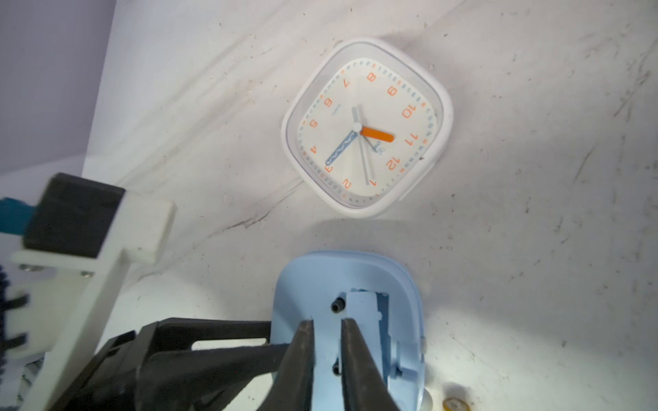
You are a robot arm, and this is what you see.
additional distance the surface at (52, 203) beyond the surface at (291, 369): 2.7 cm.
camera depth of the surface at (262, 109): 23.0 cm.
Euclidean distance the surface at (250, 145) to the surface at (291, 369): 20.0 cm.
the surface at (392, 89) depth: 14.3 cm.
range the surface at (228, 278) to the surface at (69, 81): 46.6 cm.
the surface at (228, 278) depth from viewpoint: 22.0 cm.
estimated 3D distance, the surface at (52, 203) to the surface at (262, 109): 16.8 cm.
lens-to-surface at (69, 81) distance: 39.3 cm.
